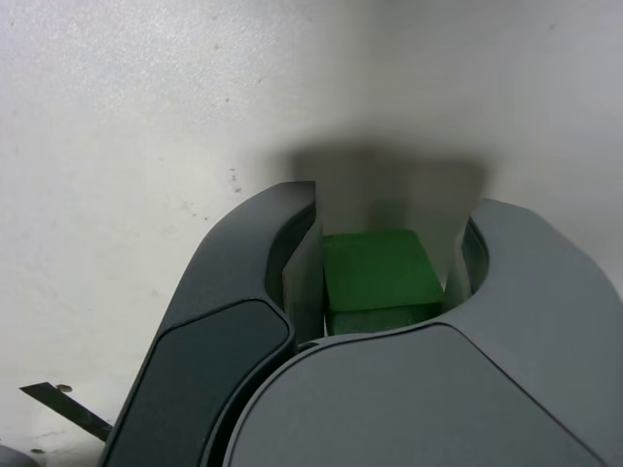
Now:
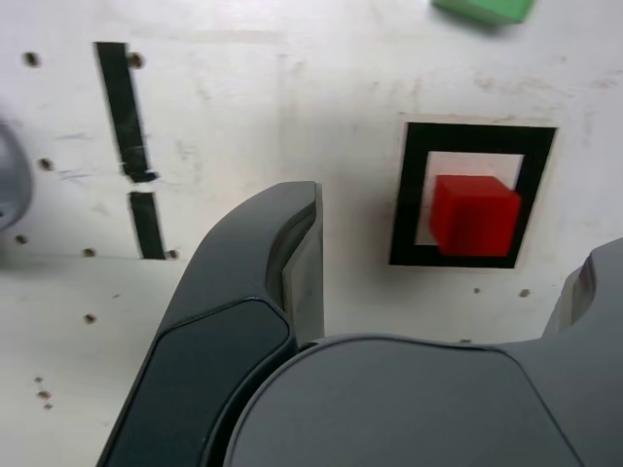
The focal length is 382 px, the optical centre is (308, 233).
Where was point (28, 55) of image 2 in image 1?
out of view
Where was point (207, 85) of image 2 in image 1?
hidden
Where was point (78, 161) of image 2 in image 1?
[62, 447]
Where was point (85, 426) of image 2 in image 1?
out of view
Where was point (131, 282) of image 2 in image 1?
out of view
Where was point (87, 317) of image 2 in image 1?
out of view
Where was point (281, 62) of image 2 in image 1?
hidden
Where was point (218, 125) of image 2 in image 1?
hidden
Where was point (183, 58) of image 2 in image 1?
[108, 380]
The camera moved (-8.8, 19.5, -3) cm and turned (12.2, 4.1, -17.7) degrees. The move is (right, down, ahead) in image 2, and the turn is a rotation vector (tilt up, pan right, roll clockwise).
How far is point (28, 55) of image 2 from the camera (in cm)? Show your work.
Match in image 1: out of view, so can't triangulate
Depth by eye ≈ 23.0 cm
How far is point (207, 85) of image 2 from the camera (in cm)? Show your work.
Match in image 1: hidden, so can't triangulate
Depth by eye ≈ 23.4 cm
